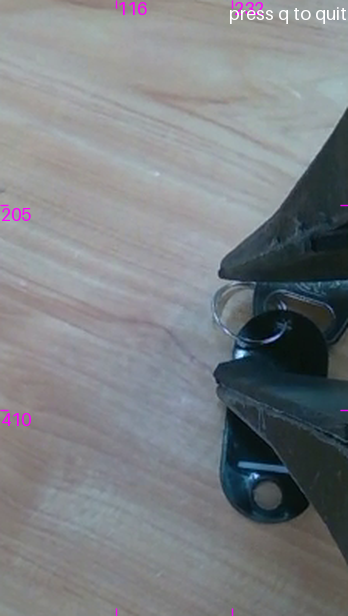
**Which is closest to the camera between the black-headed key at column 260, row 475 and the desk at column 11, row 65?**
the black-headed key

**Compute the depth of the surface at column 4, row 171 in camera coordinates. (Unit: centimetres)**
around 18.2 cm

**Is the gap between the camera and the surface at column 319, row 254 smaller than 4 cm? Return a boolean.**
false

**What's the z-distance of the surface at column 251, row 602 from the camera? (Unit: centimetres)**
around 14.0 cm

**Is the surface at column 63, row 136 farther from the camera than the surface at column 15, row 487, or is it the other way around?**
the surface at column 63, row 136

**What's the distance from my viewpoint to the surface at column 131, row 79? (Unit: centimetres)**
around 18.9 cm

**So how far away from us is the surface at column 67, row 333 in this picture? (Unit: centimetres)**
around 16.4 cm

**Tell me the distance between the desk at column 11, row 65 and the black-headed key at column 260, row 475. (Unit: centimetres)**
around 13.5 cm

